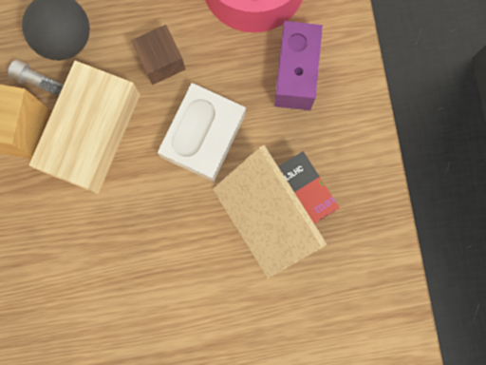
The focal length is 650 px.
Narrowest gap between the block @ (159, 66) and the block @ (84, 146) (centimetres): 1.4
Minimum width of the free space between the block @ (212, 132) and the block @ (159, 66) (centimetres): 2.0
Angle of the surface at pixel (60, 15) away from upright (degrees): 67
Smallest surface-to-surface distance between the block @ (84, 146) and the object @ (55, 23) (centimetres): 1.0
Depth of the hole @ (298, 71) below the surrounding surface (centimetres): 0.9
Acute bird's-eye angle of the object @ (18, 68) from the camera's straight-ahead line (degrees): 66
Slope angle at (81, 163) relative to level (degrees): 0
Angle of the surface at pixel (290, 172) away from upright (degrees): 90
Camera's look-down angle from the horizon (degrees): 82
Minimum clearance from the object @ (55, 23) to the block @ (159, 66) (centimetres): 3.9
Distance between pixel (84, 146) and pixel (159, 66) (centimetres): 9.4
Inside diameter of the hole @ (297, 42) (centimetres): 1.6
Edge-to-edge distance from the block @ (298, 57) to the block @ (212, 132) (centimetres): 2.6
